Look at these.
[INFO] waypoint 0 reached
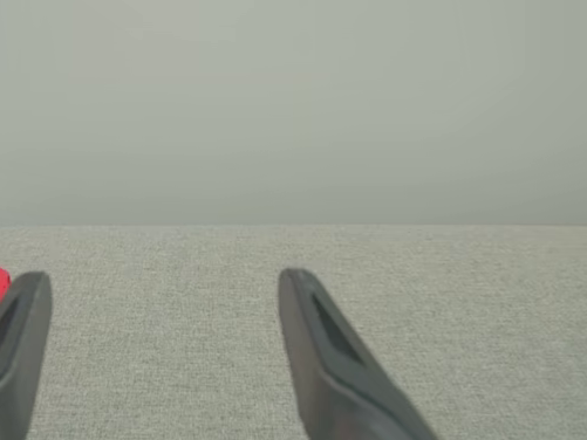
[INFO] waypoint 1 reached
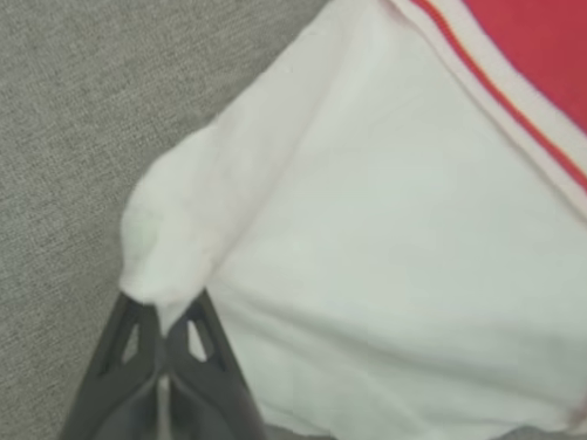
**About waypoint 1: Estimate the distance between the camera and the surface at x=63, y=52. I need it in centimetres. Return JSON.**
{"answer_cm": 16.9}

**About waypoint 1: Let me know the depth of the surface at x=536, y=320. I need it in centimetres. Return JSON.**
{"answer_cm": 15.8}

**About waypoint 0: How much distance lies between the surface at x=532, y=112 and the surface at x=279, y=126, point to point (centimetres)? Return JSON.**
{"answer_cm": 24.4}

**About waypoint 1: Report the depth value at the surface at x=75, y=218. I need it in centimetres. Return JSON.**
{"answer_cm": 16.1}

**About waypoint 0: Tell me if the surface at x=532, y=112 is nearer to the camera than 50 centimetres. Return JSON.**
{"answer": false}

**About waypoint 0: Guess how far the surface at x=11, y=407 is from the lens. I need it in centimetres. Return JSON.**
{"answer_cm": 7.5}

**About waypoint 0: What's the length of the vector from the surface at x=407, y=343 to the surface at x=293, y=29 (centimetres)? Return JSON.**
{"answer_cm": 36.4}

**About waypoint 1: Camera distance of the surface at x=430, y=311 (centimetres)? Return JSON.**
{"answer_cm": 14.9}

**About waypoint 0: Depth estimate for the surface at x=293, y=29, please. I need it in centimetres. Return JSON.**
{"answer_cm": 58.1}

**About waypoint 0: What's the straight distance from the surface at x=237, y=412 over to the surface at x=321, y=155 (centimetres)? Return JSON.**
{"answer_cm": 41.3}

